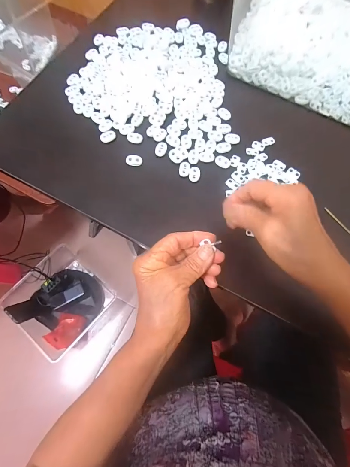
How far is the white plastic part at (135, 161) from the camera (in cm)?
34.9
